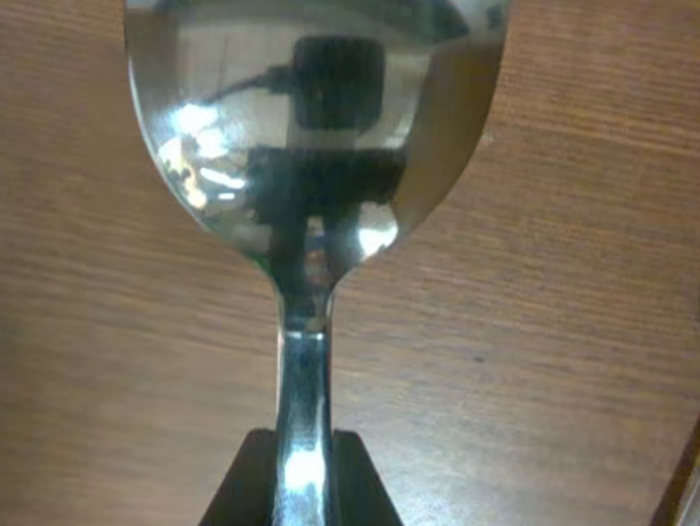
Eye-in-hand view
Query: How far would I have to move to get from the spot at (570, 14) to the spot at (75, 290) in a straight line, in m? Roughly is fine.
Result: 0.21
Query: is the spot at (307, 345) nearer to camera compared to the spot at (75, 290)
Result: Yes.
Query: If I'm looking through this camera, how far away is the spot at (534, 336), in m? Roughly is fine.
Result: 0.22
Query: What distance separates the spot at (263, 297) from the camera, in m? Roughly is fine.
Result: 0.21
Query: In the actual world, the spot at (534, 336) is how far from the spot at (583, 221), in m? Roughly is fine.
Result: 0.05
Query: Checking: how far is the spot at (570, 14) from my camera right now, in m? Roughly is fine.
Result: 0.20
